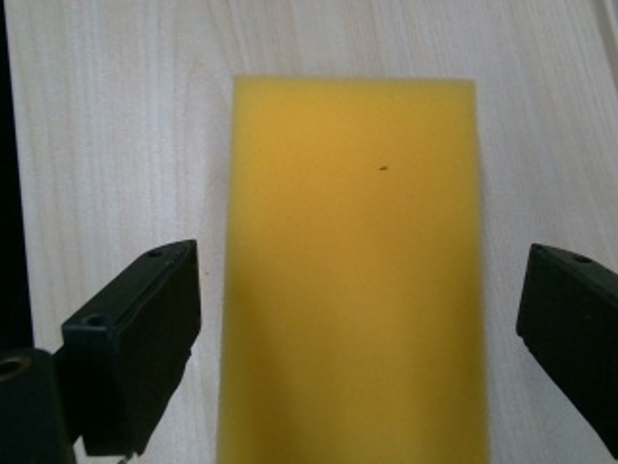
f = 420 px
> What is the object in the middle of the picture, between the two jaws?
a yellow sponge or foam block
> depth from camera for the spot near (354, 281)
Approximately 11.2 cm.
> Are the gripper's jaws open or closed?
open
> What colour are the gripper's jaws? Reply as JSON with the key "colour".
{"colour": "black"}
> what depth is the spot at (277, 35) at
That's 15.9 cm.
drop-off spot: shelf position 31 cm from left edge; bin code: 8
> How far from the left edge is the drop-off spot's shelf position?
31 cm
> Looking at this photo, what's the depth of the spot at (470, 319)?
It's about 11.1 cm away.
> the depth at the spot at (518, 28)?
15.7 cm from the camera.
